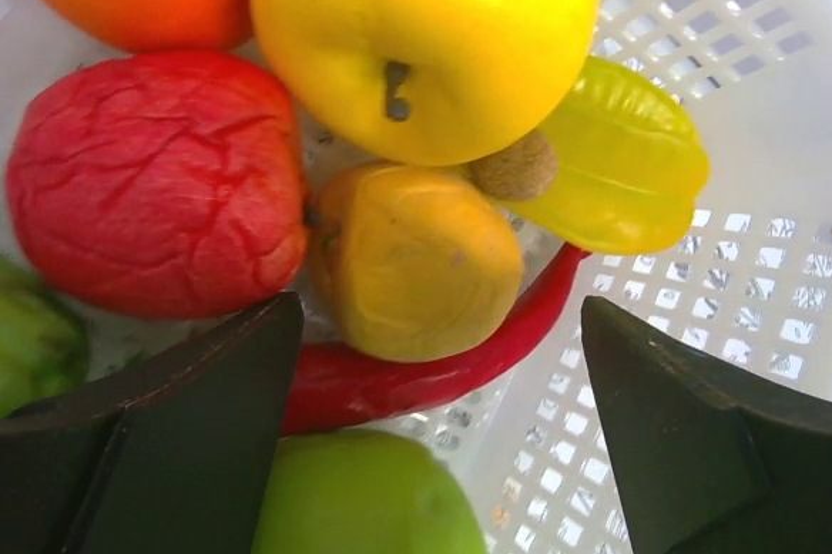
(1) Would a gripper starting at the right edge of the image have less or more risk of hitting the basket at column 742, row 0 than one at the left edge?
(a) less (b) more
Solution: b
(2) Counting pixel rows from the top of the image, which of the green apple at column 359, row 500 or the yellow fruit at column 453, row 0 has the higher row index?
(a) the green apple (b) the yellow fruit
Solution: a
